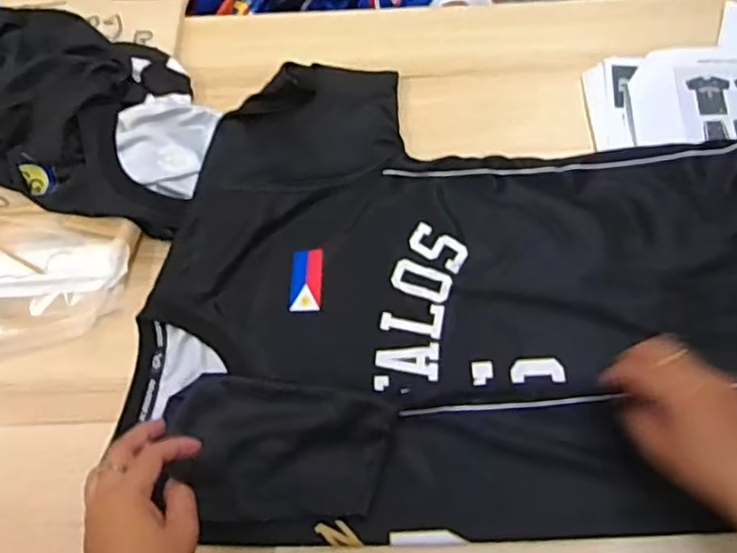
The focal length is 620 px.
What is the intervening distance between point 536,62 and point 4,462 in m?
0.64

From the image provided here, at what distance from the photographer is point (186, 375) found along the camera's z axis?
56.8 cm

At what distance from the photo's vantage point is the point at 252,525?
0.51 m

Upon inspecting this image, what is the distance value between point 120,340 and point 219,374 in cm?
10.6

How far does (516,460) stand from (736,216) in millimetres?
301

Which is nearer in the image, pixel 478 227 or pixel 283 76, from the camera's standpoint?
pixel 478 227

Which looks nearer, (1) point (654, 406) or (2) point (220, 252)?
(1) point (654, 406)

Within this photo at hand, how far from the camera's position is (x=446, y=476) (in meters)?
0.50

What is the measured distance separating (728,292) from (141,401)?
1.726 feet

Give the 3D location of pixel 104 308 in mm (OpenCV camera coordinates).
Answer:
(-242, 30, 596)

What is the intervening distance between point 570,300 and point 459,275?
10.4 centimetres

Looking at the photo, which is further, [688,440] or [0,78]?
[0,78]

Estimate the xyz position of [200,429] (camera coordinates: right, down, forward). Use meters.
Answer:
(-0.139, 0.128, 0.534)

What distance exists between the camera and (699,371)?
0.42 metres

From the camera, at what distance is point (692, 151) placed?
0.56 m

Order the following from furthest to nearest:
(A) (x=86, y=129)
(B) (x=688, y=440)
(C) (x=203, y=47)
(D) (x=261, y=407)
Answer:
1. (C) (x=203, y=47)
2. (A) (x=86, y=129)
3. (D) (x=261, y=407)
4. (B) (x=688, y=440)

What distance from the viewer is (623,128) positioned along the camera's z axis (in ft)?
1.97

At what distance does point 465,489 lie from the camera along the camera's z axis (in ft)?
1.61

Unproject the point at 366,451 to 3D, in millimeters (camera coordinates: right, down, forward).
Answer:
(0, 143, 512)

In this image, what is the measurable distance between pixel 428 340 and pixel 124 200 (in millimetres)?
314

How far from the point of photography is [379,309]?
57.4 centimetres

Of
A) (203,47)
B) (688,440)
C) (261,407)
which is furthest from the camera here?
(203,47)

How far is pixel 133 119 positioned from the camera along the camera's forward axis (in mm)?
635
